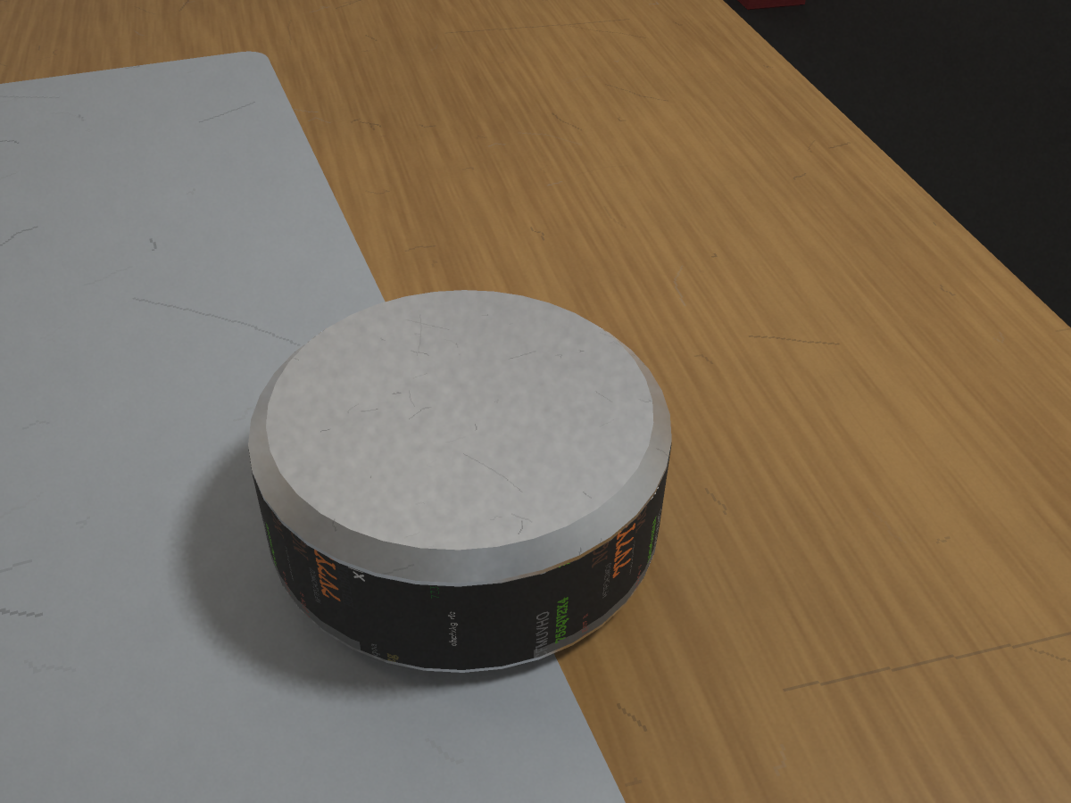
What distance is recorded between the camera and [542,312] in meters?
0.233

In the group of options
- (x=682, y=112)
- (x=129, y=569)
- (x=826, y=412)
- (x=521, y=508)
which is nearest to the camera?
(x=521, y=508)

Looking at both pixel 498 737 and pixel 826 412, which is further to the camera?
pixel 826 412

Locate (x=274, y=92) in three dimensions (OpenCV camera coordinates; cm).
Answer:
(-9.7, -11.5, 39.0)

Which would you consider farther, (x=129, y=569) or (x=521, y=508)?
(x=129, y=569)

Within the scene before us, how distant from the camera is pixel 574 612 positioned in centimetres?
19.7

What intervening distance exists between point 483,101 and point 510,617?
0.819 feet

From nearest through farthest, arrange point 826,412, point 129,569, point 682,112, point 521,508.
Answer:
point 521,508 < point 129,569 < point 826,412 < point 682,112

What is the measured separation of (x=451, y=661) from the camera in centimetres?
19.7

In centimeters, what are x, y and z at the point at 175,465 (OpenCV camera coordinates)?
(-8.4, 1.5, 24.4)

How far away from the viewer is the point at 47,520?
0.757 ft

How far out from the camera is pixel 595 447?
201mm

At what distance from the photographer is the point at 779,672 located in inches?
8.09

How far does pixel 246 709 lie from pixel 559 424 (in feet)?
0.263

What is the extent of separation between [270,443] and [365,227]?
0.137m

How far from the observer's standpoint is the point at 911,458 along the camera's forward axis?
25.1cm

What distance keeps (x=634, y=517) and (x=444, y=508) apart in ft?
0.115

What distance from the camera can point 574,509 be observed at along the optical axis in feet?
0.620

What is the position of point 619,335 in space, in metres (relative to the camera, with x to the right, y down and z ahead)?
(0.023, -0.018, 0.285)

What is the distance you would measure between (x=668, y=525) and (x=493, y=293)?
0.214 ft

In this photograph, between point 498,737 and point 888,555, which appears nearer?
point 498,737

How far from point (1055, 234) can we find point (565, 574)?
2.005 metres

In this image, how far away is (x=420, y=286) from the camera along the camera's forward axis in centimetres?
30.0
